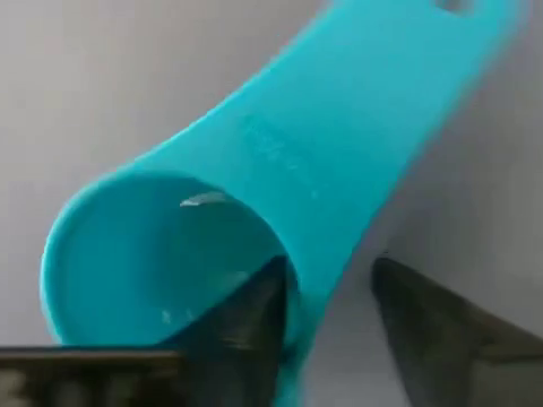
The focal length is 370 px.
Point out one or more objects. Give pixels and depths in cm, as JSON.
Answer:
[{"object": "teal measuring cup", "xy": [162, 244], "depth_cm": 11.7}]

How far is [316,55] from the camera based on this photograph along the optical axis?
82 mm

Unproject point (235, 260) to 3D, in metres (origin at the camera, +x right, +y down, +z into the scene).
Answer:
(-0.011, 0.018, 0.116)

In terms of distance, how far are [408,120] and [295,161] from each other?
0.088ft

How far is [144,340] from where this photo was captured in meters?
0.108

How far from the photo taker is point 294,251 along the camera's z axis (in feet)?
0.286

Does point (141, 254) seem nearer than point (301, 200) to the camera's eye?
No

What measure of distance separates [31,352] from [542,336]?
12.1 cm

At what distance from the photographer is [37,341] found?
6.36 inches

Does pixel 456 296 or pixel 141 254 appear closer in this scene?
pixel 456 296

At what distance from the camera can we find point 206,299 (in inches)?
4.70

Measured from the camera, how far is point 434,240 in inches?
4.06

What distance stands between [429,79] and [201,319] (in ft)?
0.225

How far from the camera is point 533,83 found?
8.7 cm

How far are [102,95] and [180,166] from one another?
6.1 centimetres

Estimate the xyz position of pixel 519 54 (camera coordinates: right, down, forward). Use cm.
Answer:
(6.3, -3.8, 8.7)

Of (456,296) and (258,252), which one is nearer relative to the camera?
(456,296)

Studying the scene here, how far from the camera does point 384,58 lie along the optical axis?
0.079 metres
